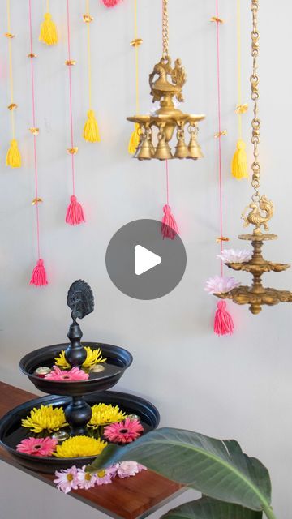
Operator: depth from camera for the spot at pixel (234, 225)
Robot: 1.82 meters.
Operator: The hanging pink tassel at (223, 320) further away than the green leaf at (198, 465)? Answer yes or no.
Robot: Yes.
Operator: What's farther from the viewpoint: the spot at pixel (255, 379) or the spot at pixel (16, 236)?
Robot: The spot at pixel (16, 236).
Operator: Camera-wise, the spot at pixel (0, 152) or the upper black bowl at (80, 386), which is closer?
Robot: The upper black bowl at (80, 386).
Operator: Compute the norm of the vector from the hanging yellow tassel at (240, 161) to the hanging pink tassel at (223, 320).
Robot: 0.32 meters.
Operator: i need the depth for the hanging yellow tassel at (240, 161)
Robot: 1.76 meters.
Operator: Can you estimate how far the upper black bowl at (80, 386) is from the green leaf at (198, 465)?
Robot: 0.38 meters.
